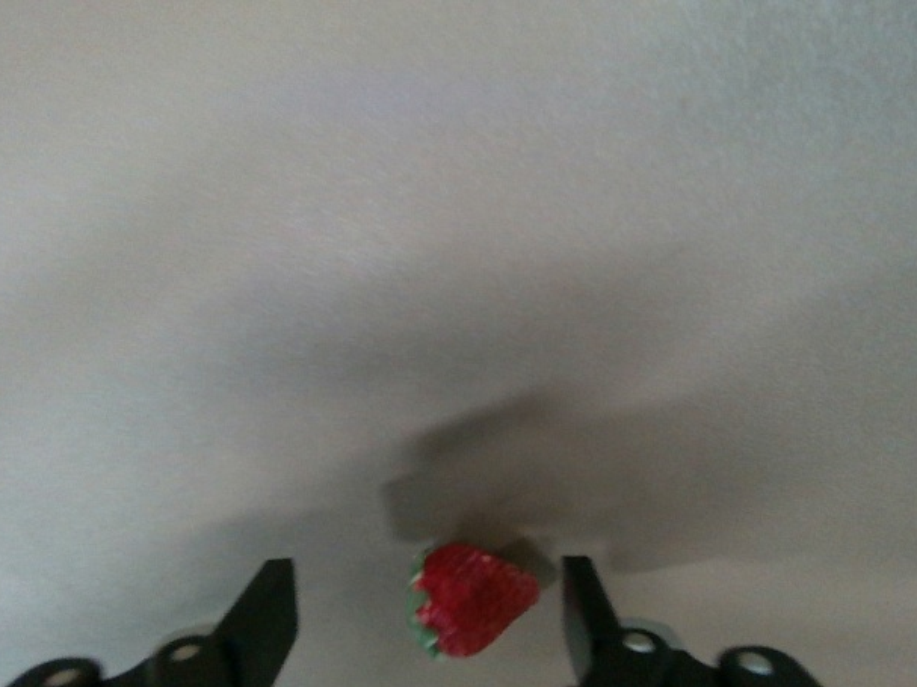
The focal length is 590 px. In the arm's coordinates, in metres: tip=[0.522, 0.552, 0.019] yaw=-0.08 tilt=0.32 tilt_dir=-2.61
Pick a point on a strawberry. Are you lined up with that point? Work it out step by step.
Strawberry: at (473, 598)
Spot straight below the gripper: (430, 574)
Error right in the picture: about 0.012 m
Error up in the picture: about -0.004 m
Picture right, in the arm's axes = (cos(yaw), sin(yaw)) = (cos(-0.08), sin(-0.08)) = (0.997, -0.080)
Picture up, in the arm's axes = (-sin(yaw), cos(yaw)) = (0.080, 0.997)
Move = error right * picture right + error up * picture up = 0.012 * (0.997, -0.080) + (-0.004) * (0.080, 0.997) = (0.012, -0.005) m
New position = tip + move = (0.522, 0.552) + (0.012, -0.005) = (0.534, 0.547) m
Distance to move = sqrt(0.012^2 + (-0.005)^2) = 0.013 m
Lined up (within 0.02 m)? 0.013 < 0.02, so yes
